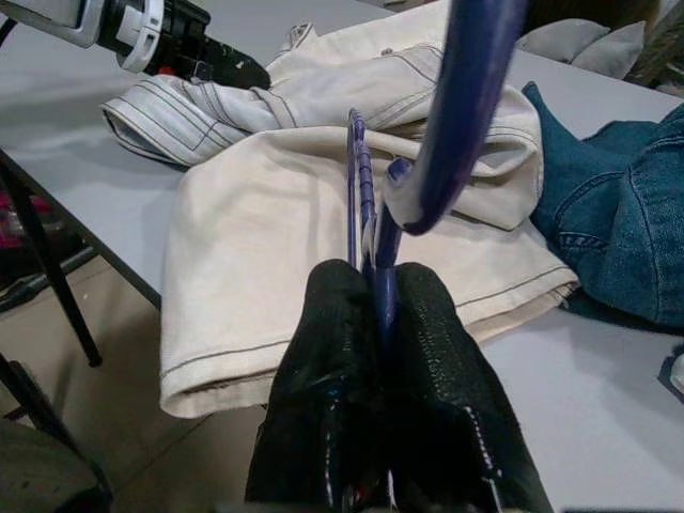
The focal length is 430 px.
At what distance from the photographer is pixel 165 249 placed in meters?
0.242

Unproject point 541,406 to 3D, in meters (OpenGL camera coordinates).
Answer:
(0.090, -0.069, -0.194)

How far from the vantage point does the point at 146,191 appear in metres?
0.283

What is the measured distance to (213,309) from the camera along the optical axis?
212 mm

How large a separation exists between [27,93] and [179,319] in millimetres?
301

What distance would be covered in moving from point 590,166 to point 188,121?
281 mm

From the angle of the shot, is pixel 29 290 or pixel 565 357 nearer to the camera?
pixel 565 357

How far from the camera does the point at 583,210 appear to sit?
0.270m

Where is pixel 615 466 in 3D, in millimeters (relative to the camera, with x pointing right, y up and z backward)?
(112, -87, -176)

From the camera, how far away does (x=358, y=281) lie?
0.081m

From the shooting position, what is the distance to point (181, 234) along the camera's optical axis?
241 mm

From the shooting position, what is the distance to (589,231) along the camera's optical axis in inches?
10.14

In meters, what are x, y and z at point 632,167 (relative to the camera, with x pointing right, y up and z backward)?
(0.169, 0.049, -0.250)

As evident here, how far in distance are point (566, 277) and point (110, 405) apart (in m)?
0.908

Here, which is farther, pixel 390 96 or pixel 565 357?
pixel 390 96

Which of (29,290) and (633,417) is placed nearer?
(633,417)

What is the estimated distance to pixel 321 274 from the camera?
0.082 m

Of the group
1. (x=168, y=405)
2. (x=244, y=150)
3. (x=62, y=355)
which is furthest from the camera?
(x=62, y=355)

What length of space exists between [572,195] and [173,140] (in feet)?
0.886

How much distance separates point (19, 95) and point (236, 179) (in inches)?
9.70

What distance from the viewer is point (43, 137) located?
1.053ft

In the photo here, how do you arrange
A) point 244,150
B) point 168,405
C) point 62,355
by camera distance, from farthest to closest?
point 62,355, point 244,150, point 168,405

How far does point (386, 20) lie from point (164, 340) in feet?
1.292
